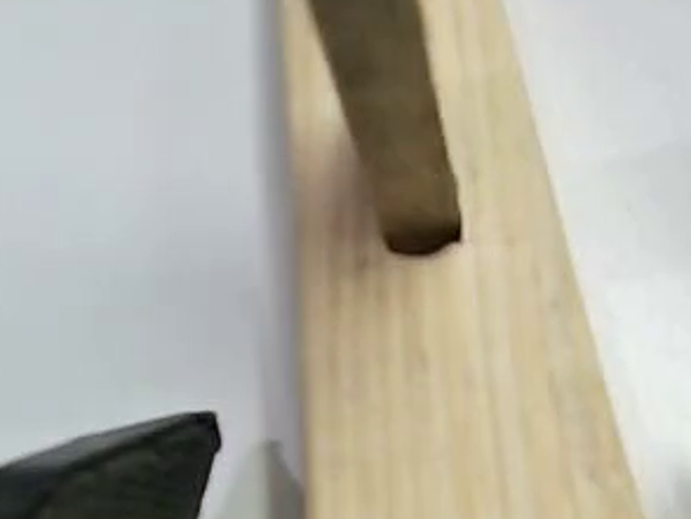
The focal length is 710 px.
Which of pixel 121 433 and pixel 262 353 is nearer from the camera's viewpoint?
pixel 121 433

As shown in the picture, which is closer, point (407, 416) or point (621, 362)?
point (407, 416)

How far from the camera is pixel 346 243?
0.102 m

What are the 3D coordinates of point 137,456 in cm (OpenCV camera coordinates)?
(-2.3, 2.2, 7.8)

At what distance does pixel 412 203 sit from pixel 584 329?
2.7 cm

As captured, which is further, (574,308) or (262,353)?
(262,353)

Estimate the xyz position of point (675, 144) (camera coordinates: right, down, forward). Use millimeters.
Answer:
(66, -23, 143)

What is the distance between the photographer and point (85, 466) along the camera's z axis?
0.228ft

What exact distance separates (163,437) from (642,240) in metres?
0.093

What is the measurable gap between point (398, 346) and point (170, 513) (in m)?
0.034

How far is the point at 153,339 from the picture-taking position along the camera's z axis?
128mm

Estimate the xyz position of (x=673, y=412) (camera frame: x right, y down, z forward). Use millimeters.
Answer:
(54, 25, 110)

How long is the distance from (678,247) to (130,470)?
10.2 centimetres

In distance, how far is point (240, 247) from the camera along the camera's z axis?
0.460 ft

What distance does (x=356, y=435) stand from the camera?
0.280 feet

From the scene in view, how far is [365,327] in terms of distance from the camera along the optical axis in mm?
93

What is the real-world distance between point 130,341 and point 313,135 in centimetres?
4.9

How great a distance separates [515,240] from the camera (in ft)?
0.311

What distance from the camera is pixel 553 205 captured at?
0.097 metres

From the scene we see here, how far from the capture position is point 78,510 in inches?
2.64
